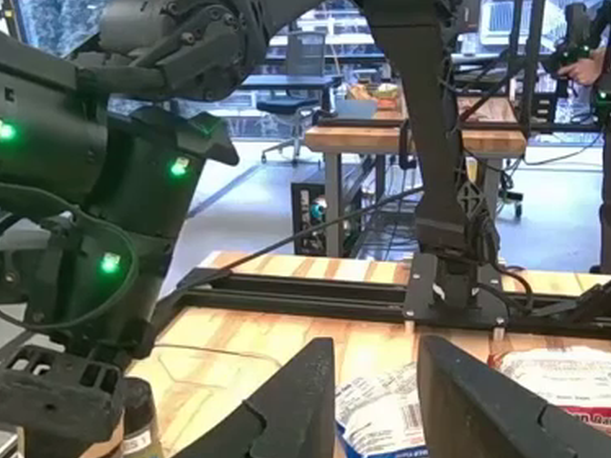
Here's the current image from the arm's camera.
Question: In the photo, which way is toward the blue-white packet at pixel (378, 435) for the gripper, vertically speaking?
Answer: down

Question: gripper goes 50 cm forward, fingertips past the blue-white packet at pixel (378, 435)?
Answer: yes

